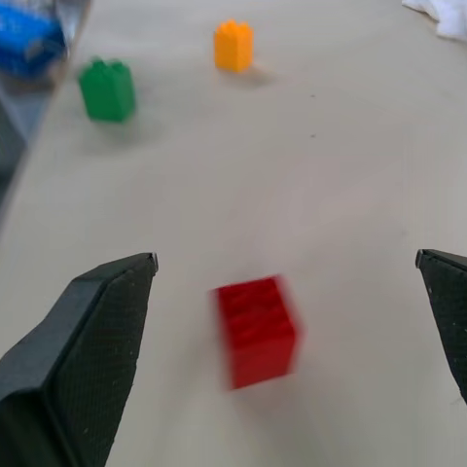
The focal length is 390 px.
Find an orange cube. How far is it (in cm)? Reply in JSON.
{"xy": [233, 38], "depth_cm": 39.0}
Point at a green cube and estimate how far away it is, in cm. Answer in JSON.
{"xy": [107, 88], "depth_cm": 30.3}
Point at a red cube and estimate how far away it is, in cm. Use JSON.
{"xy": [259, 326], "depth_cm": 15.5}
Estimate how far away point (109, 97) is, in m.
0.309
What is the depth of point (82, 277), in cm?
7.7
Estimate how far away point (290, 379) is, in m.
0.175
